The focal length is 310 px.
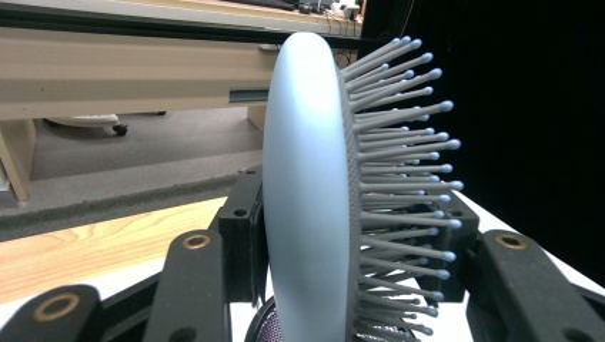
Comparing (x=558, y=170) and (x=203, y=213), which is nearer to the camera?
(x=203, y=213)

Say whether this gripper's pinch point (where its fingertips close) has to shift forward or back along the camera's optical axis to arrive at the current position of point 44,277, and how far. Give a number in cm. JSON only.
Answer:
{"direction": "forward", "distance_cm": 16.5}

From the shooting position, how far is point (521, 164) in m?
1.06

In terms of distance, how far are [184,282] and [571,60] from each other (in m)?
1.19

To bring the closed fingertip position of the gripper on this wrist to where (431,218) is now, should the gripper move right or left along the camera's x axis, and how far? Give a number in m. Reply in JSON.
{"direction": "right", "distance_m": 0.024}

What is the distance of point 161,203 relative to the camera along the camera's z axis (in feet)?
4.12

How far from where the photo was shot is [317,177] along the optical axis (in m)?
0.07

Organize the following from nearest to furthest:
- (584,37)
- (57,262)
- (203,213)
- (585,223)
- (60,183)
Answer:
(57,262) → (203,213) → (584,37) → (585,223) → (60,183)

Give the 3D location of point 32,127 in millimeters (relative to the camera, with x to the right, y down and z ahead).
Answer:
(-1274, -204, 1442)

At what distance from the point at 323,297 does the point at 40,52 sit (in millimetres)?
1275

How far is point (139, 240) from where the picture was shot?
1.083 ft

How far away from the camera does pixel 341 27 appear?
1378mm

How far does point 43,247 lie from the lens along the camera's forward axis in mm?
304

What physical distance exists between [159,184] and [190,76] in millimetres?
486

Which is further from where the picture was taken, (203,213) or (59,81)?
(59,81)

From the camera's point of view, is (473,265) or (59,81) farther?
(59,81)

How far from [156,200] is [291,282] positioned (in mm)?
1332

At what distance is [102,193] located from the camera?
1.24 m

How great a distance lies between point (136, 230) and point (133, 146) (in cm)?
141.4

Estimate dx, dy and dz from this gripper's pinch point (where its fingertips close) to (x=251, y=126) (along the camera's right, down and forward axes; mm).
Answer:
(-341, -296, 1879)

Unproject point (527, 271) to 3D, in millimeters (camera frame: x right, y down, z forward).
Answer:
(46, 21, 63)

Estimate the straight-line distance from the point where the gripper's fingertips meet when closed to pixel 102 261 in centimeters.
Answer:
29.0

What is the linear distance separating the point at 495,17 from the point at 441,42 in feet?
0.69

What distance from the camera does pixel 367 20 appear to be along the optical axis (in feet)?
3.93

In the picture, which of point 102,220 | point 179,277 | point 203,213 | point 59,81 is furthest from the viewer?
point 102,220

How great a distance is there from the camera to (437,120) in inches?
51.41

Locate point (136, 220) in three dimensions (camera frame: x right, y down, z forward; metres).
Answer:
(-0.193, 0.057, 0.355)
